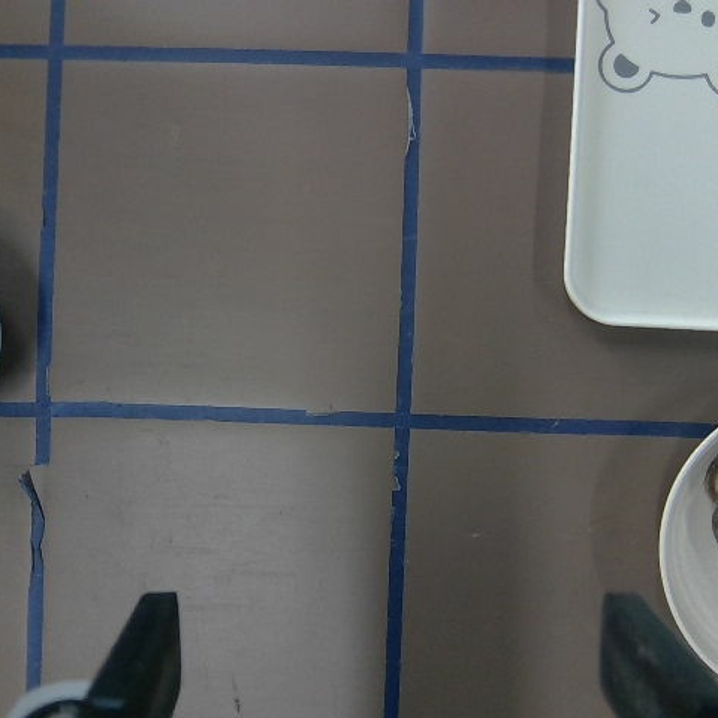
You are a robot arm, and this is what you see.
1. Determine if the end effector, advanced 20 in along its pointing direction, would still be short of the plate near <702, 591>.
No
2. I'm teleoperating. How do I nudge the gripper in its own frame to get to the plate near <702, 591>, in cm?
You'd move 22.9 cm right, 12.3 cm down and 27.8 cm forward.
